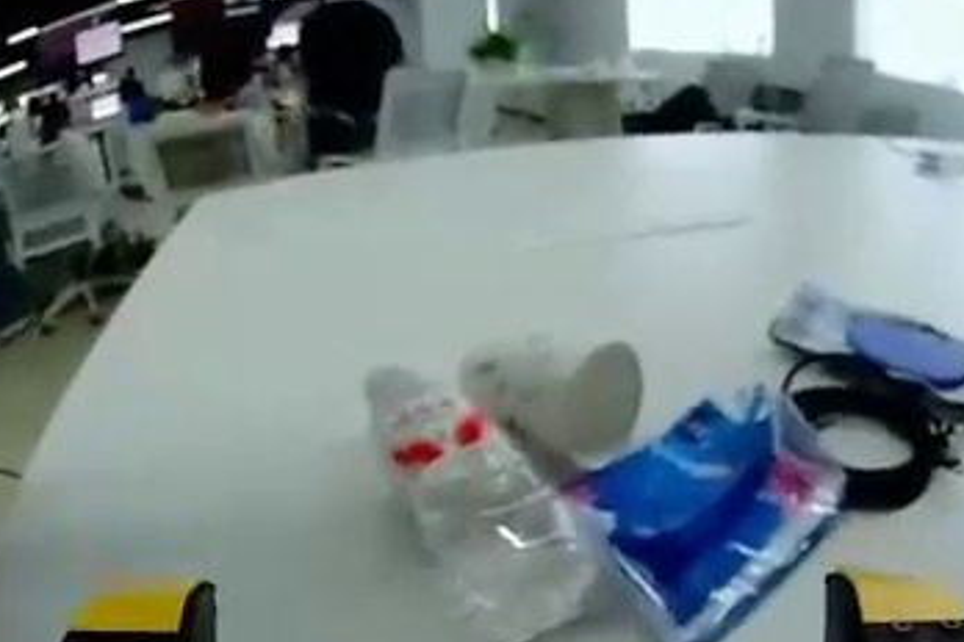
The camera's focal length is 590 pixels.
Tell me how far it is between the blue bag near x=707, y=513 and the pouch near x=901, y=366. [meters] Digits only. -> 0.220
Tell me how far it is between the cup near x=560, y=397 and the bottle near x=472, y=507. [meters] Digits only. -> 0.072
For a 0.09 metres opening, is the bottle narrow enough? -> yes
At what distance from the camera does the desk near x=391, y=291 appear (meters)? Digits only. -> 0.539
